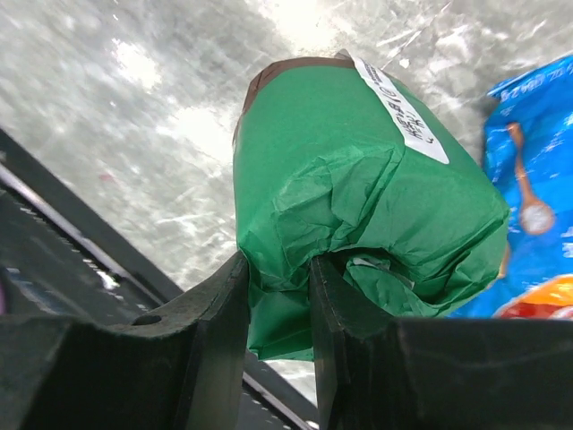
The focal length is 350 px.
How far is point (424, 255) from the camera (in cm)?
13.5
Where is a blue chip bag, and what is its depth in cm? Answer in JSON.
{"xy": [530, 125], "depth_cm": 22.5}
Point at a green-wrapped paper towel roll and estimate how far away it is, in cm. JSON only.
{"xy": [346, 166], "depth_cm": 12.0}
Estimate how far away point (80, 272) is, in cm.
30.8
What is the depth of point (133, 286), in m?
0.314
